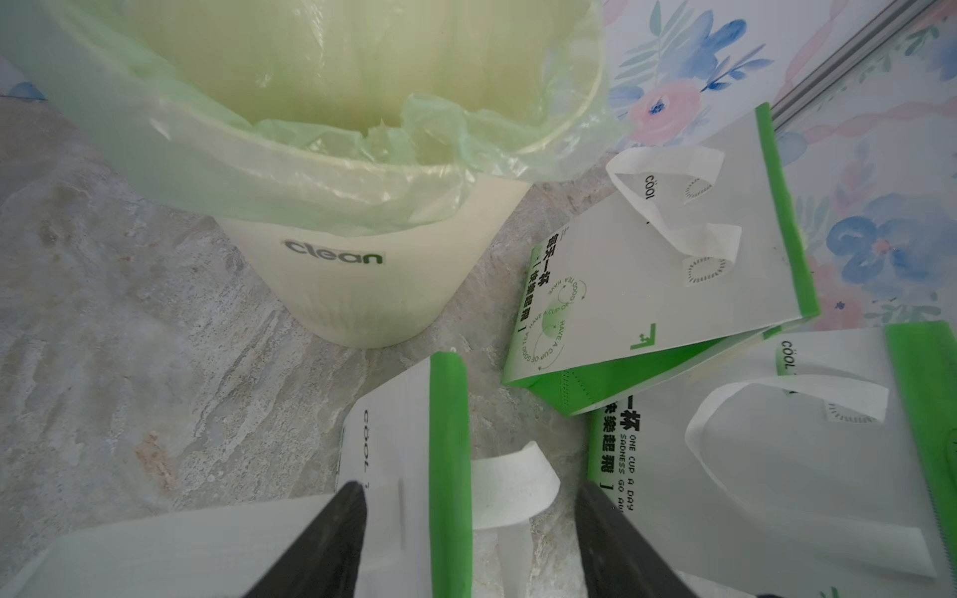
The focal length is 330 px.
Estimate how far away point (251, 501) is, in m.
0.314
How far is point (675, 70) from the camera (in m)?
0.522
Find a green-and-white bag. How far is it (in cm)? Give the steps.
Position in the image: (656, 287)
Edges: (518, 316), (791, 205)
Size in pixels = √((791 − 518)² + (316 − 205)²) = 295 px
Physical size ≈ 25.5 cm
Distance = focal length × physical size ÷ size in pixels = 330 × 25.5 ÷ 295 = 28.5 cm
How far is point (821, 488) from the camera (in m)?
0.247
